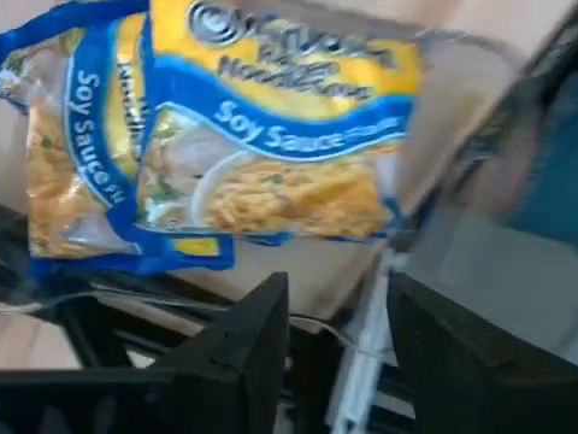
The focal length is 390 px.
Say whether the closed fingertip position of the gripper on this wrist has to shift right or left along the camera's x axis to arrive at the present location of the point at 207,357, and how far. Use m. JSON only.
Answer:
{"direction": "left", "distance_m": 0.027}

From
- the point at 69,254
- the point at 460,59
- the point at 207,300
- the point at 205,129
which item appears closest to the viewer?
the point at 205,129

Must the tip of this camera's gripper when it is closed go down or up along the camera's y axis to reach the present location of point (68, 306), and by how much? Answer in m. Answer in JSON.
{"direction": "down", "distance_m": 0.032}

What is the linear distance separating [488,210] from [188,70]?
24.3 cm

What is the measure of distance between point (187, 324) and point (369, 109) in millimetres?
239

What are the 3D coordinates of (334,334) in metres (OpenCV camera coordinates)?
(0.036, 0.093, 0.308)

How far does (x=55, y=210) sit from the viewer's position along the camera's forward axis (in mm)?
200

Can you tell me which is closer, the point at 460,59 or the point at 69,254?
the point at 69,254

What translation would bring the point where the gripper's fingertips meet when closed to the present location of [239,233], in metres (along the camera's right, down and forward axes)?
(-0.036, -0.013, 0.067)

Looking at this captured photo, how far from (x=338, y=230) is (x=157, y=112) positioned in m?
0.095

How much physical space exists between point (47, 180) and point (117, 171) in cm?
3.4

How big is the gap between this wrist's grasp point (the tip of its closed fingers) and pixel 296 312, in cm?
23.8

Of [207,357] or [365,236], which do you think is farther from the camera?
[365,236]

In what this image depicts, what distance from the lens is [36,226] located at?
7.98 inches

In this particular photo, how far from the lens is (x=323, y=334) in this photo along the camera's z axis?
0.318 m

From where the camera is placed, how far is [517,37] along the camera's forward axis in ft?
0.791

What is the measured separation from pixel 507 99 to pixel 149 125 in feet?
0.756

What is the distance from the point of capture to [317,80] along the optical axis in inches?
6.73

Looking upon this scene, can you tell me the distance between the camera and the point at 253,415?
0.066 metres

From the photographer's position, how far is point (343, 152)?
169 mm

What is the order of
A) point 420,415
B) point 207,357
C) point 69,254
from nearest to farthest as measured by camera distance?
1. point 207,357
2. point 420,415
3. point 69,254

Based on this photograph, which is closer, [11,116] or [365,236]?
[365,236]

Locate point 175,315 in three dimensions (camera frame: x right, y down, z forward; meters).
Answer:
(-0.092, 0.080, 0.320)

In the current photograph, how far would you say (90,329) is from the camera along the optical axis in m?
0.235

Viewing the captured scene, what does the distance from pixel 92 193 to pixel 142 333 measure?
161mm

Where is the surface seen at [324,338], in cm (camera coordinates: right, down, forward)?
(2.9, 9.8, 31.3)

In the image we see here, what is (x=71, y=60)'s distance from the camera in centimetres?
18.4
